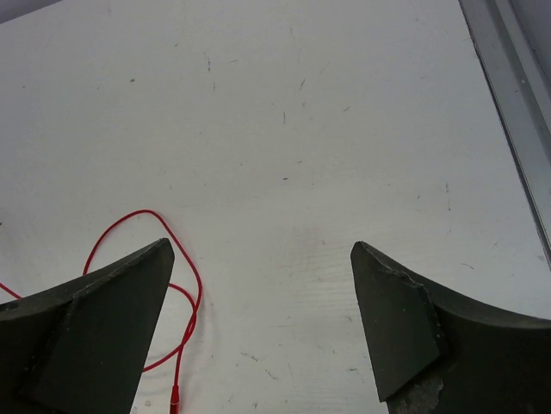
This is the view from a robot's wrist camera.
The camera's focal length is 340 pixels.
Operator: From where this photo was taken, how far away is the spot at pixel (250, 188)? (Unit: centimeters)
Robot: 33.2 cm
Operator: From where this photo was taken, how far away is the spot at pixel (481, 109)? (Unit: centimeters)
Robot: 29.0 cm
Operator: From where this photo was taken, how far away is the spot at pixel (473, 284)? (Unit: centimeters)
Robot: 24.9 cm
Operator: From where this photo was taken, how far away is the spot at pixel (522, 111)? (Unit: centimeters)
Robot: 28.5 cm
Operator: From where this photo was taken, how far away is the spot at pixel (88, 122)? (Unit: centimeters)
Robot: 43.7 cm
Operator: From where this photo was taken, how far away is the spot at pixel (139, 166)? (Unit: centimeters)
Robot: 38.6 cm
